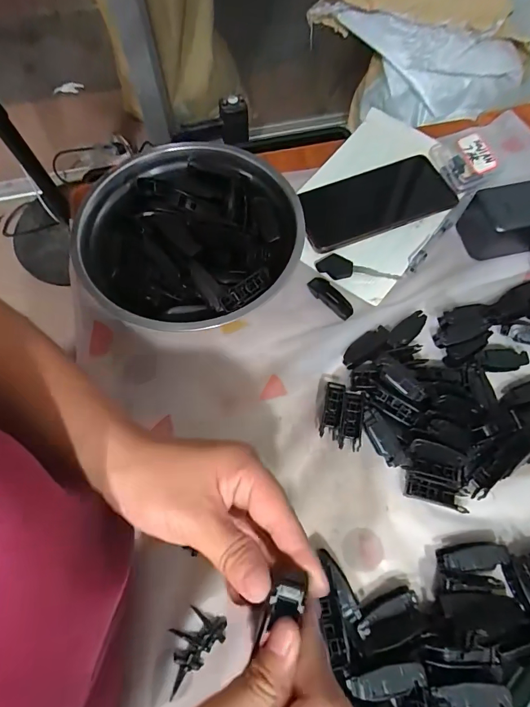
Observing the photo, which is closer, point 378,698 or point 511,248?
point 378,698

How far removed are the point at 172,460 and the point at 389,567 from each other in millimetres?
205

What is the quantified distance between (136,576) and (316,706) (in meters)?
0.19

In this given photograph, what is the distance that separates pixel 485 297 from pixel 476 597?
0.861ft

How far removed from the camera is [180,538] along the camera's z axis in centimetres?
19.5

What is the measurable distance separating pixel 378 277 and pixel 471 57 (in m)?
0.76

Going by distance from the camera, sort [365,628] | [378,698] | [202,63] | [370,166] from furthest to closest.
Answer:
[202,63]
[370,166]
[365,628]
[378,698]

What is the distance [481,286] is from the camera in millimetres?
392

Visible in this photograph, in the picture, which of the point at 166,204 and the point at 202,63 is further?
the point at 202,63

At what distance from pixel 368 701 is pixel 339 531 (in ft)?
0.33

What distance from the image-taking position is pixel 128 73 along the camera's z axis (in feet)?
3.83

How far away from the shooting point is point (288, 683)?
16.0 cm

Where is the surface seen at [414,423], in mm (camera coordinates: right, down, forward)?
(120, 57, 319)

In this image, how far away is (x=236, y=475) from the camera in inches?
8.03

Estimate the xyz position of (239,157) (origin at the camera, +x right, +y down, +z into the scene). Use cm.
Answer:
(-2.5, -19.3, 38.9)

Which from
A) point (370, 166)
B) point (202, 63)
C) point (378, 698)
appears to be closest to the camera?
point (378, 698)

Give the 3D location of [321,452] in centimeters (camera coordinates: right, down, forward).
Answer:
(4.8, 8.5, 33.8)

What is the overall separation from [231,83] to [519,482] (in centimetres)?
116.1

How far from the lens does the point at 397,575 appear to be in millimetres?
300

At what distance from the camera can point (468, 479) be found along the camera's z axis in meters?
0.31

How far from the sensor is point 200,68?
1.05 metres

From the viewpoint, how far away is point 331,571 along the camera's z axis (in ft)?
0.96

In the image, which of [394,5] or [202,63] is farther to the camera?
[202,63]
